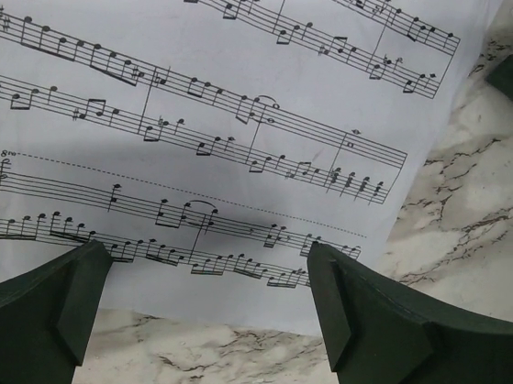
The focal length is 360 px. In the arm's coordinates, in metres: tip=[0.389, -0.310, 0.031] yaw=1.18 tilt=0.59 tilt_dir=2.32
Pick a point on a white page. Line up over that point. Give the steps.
White page: at (207, 128)
Where the gripper would land: (198, 237)
Offset right in the picture ≈ 0.005 m
Offset up in the picture ≈ 0.049 m
Picture right, in the arm's axes = (cos(yaw), sin(yaw)) = (cos(1.18), sin(1.18)) = (0.381, 0.925)
Picture up, in the arm's axes = (-sin(yaw), cos(yaw)) = (-0.925, 0.381)
Move = offset right × picture right + offset up × picture up = 0.005 × (0.381, 0.925) + 0.049 × (-0.925, 0.381) = (-0.043, 0.023) m
New position = tip + move = (0.389, -0.310) + (-0.043, 0.023) = (0.346, -0.287) m
Distance to move = √((-0.043)² + 0.023²) = 0.049 m
Already lined up (within 0.02 m)? 0.049 ≥ 0.02, so no
